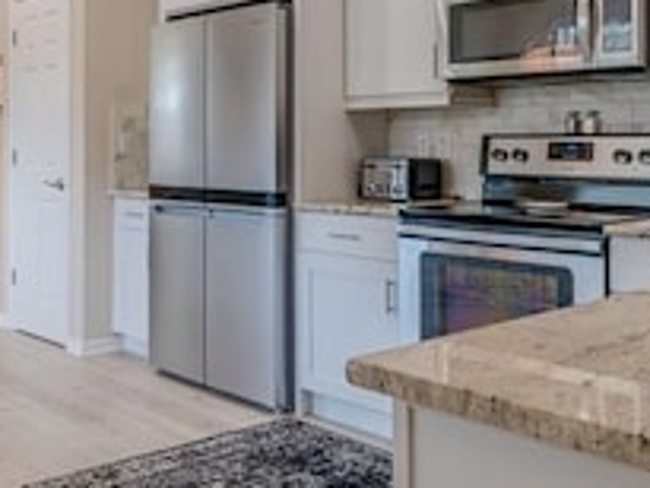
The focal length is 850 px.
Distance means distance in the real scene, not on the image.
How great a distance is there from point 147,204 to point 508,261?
198 cm

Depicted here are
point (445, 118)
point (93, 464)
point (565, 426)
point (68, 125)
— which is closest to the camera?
point (565, 426)

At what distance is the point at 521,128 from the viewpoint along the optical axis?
11.5 feet

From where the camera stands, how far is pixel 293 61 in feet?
11.6

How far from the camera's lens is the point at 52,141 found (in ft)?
14.9

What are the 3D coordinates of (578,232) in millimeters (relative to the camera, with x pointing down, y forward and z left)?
(-50, 2755, -741)

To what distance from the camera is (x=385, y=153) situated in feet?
12.9

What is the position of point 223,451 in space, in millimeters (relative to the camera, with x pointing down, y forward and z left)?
(738, 3173, 391)

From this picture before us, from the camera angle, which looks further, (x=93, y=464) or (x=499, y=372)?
(x=93, y=464)

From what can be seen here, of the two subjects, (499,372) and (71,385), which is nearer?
(499,372)

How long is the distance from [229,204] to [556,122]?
4.47ft

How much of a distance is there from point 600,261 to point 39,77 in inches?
126

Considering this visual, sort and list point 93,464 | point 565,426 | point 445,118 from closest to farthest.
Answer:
1. point 565,426
2. point 93,464
3. point 445,118

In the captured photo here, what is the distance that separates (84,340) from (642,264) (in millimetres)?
2830

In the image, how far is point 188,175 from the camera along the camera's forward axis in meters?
3.90

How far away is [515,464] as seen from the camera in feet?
3.01

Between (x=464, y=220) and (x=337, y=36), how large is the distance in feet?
3.73

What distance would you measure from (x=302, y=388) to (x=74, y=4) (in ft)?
7.56

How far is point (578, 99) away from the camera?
333cm

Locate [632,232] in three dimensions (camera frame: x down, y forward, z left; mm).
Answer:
(-50, 2660, -863)

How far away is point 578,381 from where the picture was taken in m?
0.93

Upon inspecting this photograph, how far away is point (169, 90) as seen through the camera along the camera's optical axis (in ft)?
12.9

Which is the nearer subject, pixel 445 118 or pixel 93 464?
pixel 93 464
